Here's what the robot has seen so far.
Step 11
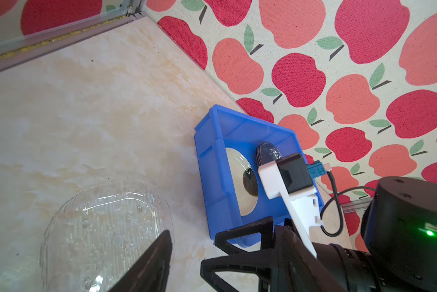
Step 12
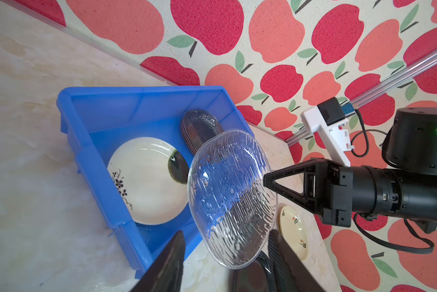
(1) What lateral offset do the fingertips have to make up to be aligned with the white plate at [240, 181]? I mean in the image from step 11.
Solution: 37 mm right, approximately.
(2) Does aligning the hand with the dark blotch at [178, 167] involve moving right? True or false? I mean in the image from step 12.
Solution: False
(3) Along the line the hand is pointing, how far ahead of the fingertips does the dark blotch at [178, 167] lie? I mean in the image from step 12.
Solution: That'd be 231 mm.
